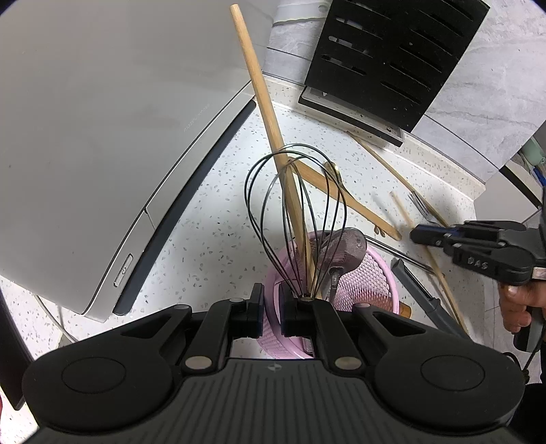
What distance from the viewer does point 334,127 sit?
0.381 meters

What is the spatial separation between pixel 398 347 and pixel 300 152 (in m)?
0.282

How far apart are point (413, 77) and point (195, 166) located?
279 mm

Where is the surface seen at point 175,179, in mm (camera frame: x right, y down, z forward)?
(-92, -44, 224)

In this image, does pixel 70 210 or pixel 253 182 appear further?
pixel 253 182

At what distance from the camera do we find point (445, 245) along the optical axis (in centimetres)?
22.2

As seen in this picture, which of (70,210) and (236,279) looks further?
(236,279)

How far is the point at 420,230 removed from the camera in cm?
26.0

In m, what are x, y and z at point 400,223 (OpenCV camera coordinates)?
(0.170, -0.005, 0.315)

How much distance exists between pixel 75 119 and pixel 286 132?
0.306 m

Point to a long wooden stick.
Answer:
(262, 102)

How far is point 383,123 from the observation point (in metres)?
0.334

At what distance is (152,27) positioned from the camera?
0.092 m

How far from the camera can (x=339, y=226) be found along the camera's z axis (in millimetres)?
292

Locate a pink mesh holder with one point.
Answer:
(371, 277)

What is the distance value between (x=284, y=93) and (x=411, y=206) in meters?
0.259

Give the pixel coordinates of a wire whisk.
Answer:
(293, 204)

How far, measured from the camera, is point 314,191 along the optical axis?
1.013 ft

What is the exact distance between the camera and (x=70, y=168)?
9.0cm

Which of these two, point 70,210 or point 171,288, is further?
point 171,288
